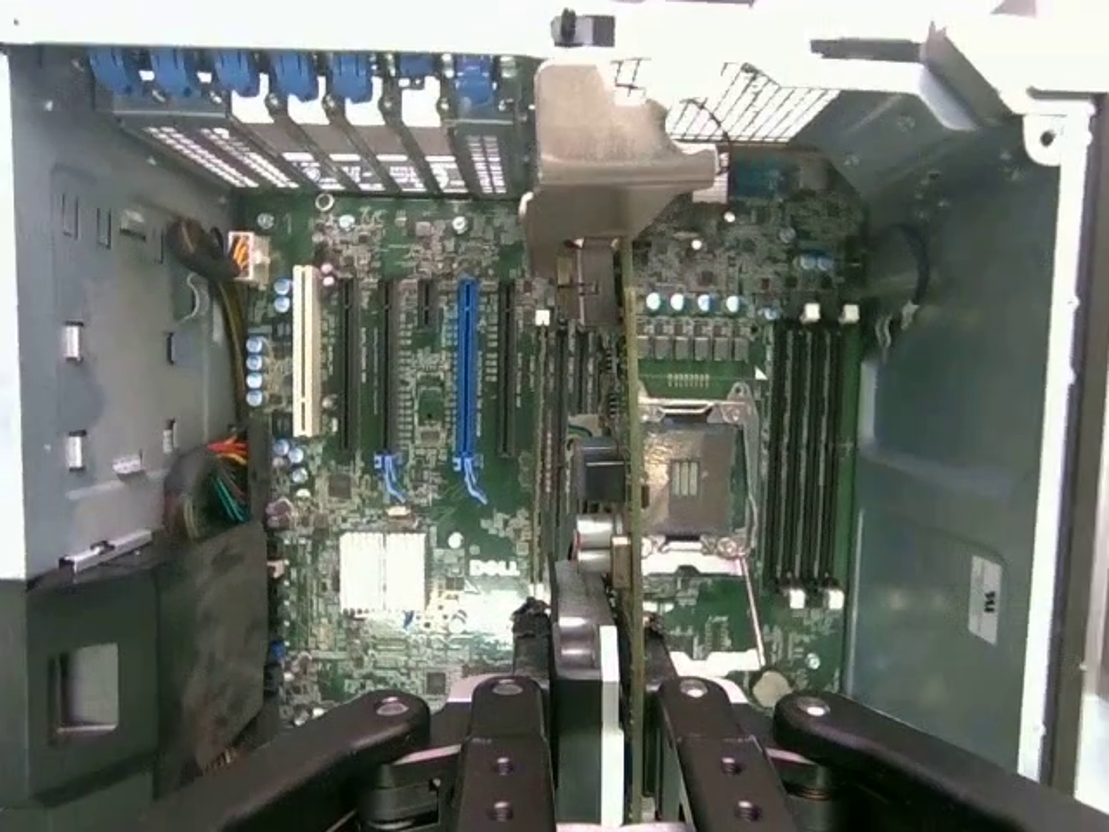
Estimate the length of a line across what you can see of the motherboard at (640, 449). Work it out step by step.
Physical size ≈ 30.3 cm
Opposite edges: (272, 459), (850, 444)
Size in pixels = √((850 − 272)² + (459 − 444)²) = 578 px
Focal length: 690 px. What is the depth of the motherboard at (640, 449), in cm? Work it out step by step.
Depth = focal length × physical size / size in pixels = 690 × 30.3 / 578 = 36.2 cm
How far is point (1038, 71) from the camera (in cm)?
20.6
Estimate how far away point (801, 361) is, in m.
0.36
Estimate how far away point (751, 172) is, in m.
0.34
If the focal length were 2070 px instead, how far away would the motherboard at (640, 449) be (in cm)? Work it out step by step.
Depth = focal length × physical size / size in pixels = 2070 × 30.3 / 578 = 108.5 cm
